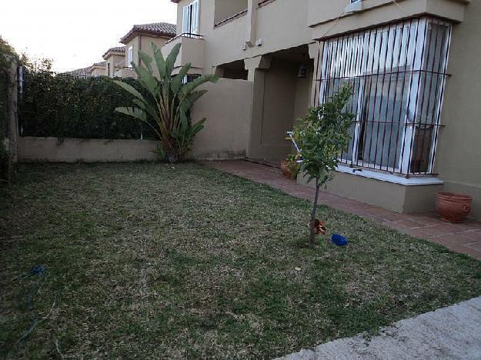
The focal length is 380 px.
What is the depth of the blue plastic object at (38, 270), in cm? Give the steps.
Edges: (30, 272), (46, 267)
Actual size ≈ 14.6 cm
Size in pixels = √((46 - 30)² + (272 - 267)²) = 17 px
Distance from the camera = focal length × actual size / size in pixels = 380 × 14.6 / 17 = 326.4 cm
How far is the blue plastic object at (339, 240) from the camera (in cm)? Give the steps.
Edges: (331, 240), (347, 240)
Actual size ≈ 19.2 cm
Size in pixels = 347 - 331 = 16 px
Distance from the camera = focal length × actual size / size in pixels = 380 × 19.2 / 16 = 456.0 cm
